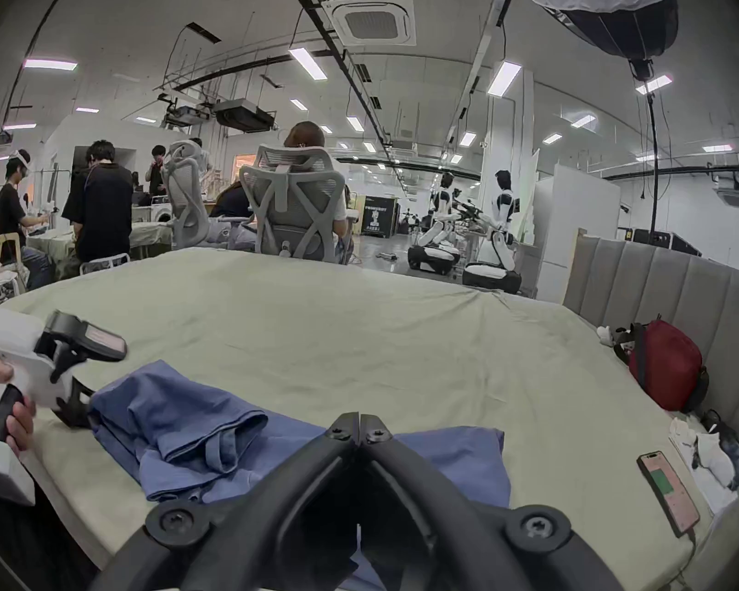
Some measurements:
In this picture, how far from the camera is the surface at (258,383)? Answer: I'd estimate 12.7 in.
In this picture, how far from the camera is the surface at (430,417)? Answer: I'd estimate 12.0 in.
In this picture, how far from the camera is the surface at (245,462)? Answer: I'd estimate 7.4 in.
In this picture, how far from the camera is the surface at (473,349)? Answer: I'd estimate 20.0 in.
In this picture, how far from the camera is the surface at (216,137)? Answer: I'd estimate 226.6 in.
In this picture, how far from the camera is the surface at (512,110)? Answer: I'd estimate 172.8 in.
